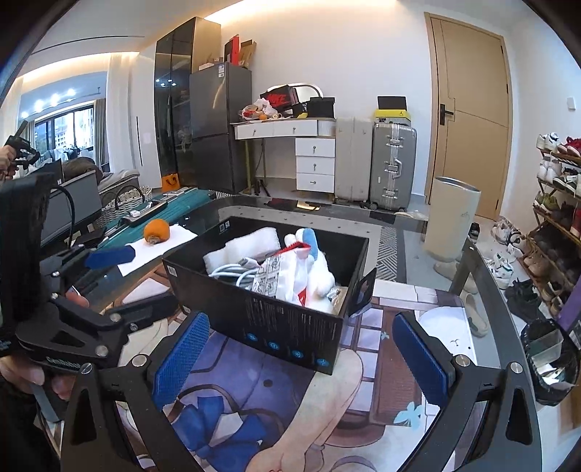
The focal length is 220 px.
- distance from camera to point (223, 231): 10.6 inches
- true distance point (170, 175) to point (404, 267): 111.9 inches
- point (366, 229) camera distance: 17.1 inches
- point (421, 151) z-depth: 70.1 inches
